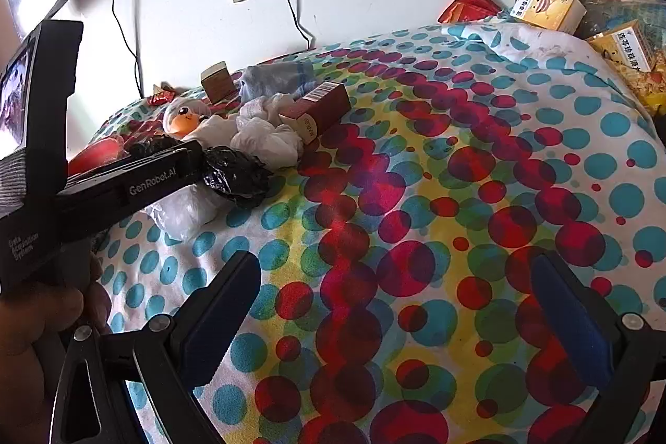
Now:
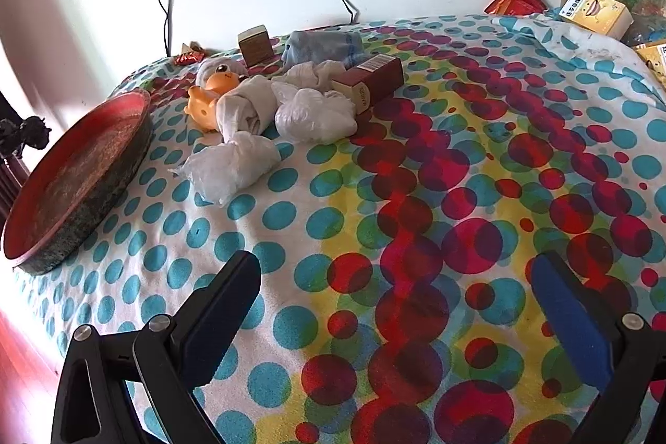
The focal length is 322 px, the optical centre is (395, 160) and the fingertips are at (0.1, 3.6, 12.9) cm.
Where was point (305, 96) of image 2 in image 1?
[252, 133]
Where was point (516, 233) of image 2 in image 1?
[449, 253]
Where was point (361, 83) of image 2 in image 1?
[305, 114]
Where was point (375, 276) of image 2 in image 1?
[316, 303]
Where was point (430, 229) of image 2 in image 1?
[367, 255]
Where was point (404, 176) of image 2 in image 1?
[345, 203]
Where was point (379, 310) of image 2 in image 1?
[319, 335]
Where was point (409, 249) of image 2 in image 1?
[346, 275]
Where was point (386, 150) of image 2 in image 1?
[330, 179]
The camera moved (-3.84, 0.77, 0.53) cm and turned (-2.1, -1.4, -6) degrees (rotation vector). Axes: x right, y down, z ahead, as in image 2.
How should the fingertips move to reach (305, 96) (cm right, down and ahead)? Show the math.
In image 1: (252, 133)
Lens distortion: too large to triangulate
Depth by eye ~ 24.4 cm
Right of the camera ~ -7.1 cm
Down from the camera ~ -5.1 cm
Offset = (right, down, depth) - fingertips = (-7.1, -5.1, 24.4) - (0.1, 3.6, 12.9) = (-7.2, -8.7, 11.5) cm
If I closed now, would that point be between the fingertips? no
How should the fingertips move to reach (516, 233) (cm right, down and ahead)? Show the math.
In image 1: (449, 253)
Lens distortion: too large to triangulate
Depth by eye ~ 16.8 cm
Right of the camera ~ 6.8 cm
Down from the camera ~ 4.1 cm
Offset = (right, down, depth) - fingertips = (6.8, 4.1, 16.8) - (0.1, 3.6, 12.9) = (6.7, 0.5, 3.9) cm
If I closed now, would that point be between the fingertips? no
